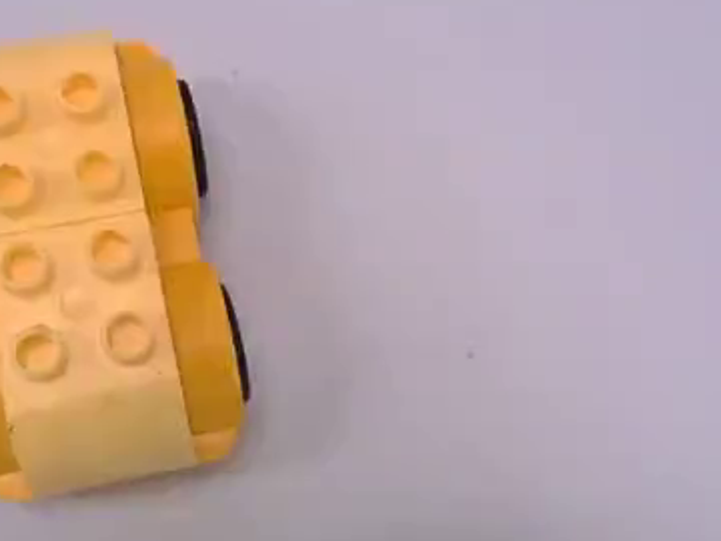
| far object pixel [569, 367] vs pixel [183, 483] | Pixel [569, 367]. |
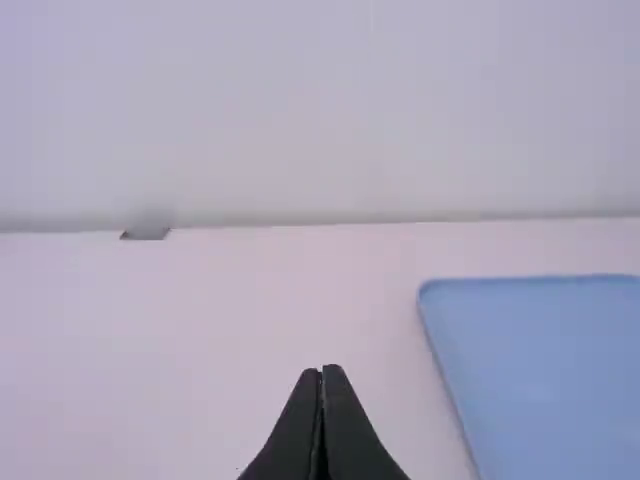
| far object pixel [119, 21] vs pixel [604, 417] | Pixel [119, 21]. |
